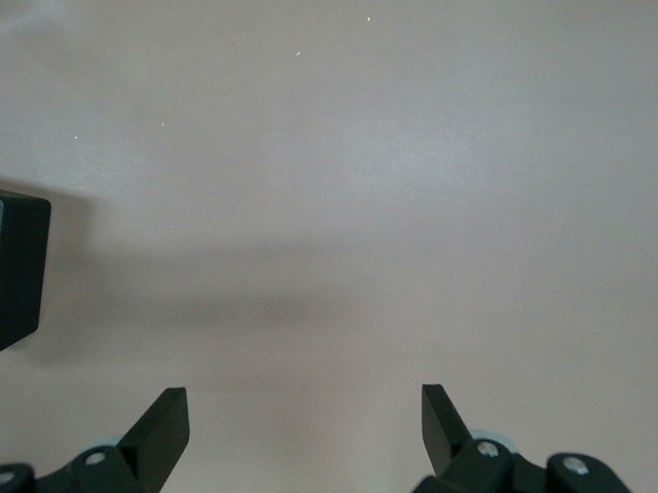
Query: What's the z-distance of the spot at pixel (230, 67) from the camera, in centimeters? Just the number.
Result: 58.5
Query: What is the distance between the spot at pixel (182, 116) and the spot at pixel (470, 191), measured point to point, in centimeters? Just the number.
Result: 44.9
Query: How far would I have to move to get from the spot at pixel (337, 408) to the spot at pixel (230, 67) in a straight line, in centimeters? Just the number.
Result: 56.2
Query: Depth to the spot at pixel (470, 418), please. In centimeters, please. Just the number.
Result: 65.0
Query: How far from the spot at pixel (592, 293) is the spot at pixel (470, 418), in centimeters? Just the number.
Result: 27.8
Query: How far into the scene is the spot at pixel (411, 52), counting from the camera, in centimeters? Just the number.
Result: 57.3
